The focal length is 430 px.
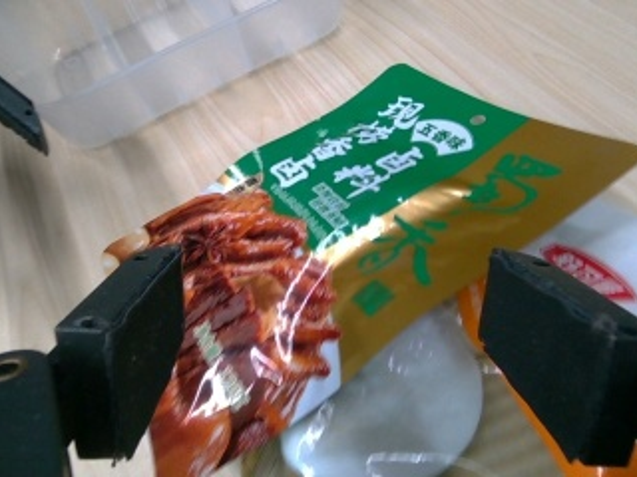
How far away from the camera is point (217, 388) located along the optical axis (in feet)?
0.544

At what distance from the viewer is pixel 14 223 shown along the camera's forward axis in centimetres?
26.9

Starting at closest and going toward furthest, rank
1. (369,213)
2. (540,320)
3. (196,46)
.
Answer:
(540,320) → (369,213) → (196,46)

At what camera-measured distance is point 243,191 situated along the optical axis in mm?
244

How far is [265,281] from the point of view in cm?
19.5

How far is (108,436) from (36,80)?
346 mm

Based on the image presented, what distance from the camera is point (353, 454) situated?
0.147 meters

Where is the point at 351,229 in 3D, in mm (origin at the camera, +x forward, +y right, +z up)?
(204, 15, 4)

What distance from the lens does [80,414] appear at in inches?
2.49

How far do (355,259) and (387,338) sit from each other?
43 millimetres

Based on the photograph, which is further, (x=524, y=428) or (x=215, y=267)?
(x=215, y=267)

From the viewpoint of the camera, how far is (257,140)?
28.2 centimetres

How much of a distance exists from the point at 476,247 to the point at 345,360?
71mm

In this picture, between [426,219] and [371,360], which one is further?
[426,219]

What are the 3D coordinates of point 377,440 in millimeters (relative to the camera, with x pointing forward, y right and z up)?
(149, 20, -69)

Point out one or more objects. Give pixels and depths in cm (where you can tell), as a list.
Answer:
- clear pouch (407, 418)
- packet (347, 227): 20.6 cm

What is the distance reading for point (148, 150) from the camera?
28.8 centimetres

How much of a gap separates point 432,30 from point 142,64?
20.3 cm
